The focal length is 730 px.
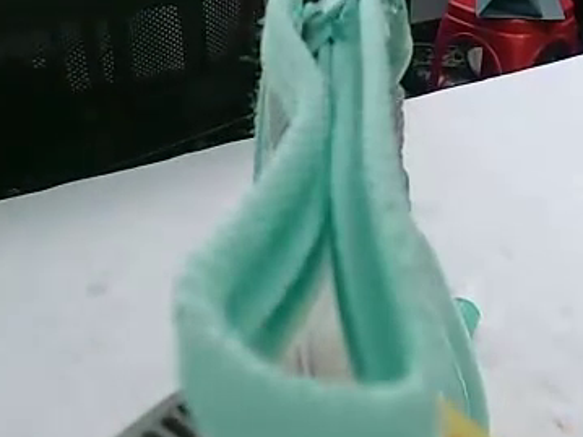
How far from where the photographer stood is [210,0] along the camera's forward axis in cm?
66.3

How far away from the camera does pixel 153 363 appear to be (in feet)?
1.186

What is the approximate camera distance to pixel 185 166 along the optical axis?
19.74 inches

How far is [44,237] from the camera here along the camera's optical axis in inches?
17.78

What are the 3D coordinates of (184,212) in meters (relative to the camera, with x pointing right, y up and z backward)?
(-0.066, 0.004, -0.459)

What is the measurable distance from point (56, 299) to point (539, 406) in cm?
25.4

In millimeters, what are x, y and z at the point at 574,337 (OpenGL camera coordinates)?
(145, -61, -369)

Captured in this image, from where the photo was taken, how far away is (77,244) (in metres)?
0.444

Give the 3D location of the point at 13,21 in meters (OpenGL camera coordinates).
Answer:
(-0.218, 0.155, -0.594)

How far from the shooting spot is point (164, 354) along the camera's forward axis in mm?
365

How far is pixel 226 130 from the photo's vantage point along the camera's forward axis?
2.518 feet

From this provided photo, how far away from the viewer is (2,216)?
18.66 inches

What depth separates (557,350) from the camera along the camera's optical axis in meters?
0.362

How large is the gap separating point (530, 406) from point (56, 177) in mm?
519
